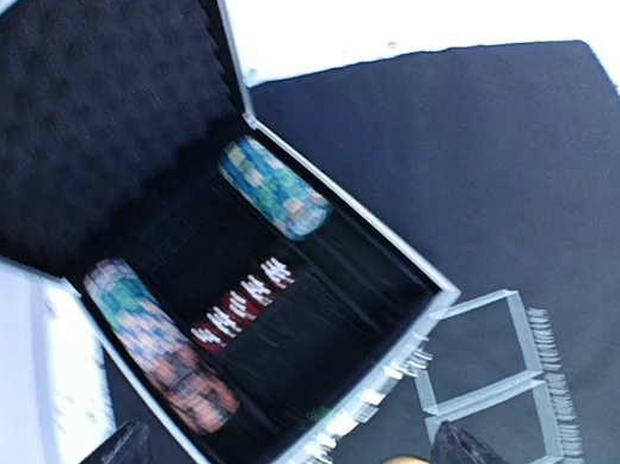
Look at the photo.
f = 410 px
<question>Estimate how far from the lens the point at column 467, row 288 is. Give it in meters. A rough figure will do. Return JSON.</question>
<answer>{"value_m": 0.30}</answer>
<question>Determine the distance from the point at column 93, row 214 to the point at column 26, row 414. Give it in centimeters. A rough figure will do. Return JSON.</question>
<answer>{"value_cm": 20}</answer>
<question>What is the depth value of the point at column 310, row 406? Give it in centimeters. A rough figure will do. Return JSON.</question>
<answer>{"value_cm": 27}</answer>
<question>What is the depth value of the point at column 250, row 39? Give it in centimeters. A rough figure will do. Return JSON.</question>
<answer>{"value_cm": 39}</answer>
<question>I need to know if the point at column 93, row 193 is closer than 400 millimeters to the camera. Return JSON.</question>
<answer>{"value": true}</answer>
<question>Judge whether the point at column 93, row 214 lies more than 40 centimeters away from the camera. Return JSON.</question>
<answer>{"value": false}</answer>
